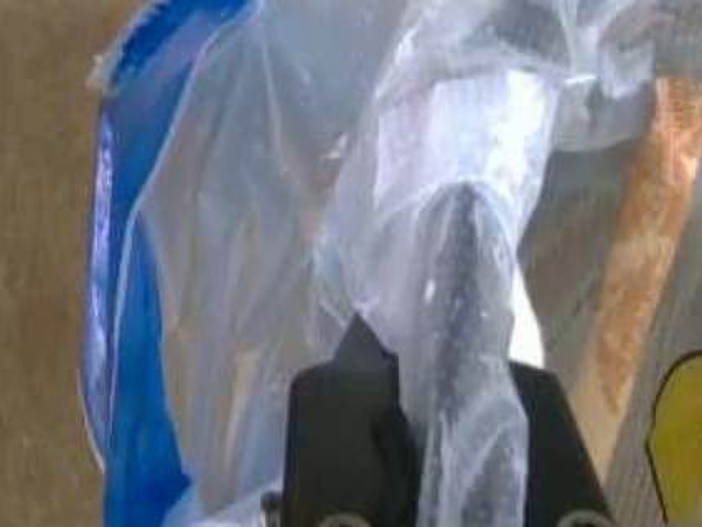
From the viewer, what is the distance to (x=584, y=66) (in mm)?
142

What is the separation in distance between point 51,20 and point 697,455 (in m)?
0.565

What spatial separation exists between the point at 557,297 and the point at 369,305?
7.7 centimetres

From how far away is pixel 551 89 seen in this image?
0.395 feet

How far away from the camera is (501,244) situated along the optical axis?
10.6cm

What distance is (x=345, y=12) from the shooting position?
0.470 ft

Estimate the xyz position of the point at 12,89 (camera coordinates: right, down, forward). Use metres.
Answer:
(-0.255, -0.097, 0.603)

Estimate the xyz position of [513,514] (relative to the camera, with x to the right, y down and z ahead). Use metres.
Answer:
(0.019, 0.023, 0.095)

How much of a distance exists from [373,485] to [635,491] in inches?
6.39

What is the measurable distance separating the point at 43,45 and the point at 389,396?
1.930ft

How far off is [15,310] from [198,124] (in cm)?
41.7

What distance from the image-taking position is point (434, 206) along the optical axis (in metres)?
0.109

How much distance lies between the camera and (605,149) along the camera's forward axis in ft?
0.557

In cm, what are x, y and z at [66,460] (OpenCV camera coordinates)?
(-17.9, 9.3, 49.2)

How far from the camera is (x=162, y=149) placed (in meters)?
0.163

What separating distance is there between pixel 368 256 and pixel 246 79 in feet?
0.149

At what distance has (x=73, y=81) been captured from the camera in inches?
24.58

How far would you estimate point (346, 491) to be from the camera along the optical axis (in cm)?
10.2
